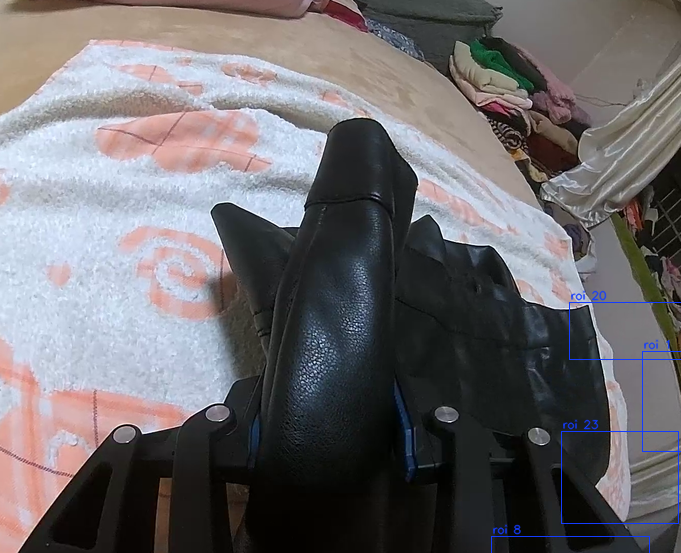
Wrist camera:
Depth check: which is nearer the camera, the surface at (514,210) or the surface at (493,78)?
Comparing the surface at (514,210) with the surface at (493,78), the nearer to the camera is the surface at (514,210).
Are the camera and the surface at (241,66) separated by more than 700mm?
no
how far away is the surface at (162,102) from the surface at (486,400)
The vector from the surface at (486,400) to the surface at (162,102) has a length of 348mm.
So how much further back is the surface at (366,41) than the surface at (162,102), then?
Along the optical axis, the surface at (366,41) is offset behind the surface at (162,102) by 760mm.
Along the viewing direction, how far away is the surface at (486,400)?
The surface at (486,400) has a depth from the camera of 196mm.
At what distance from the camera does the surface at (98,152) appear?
The surface at (98,152) is at a depth of 167mm.
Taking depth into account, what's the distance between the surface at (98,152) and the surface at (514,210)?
From the surface at (98,152) to the surface at (514,210) it is 702mm.
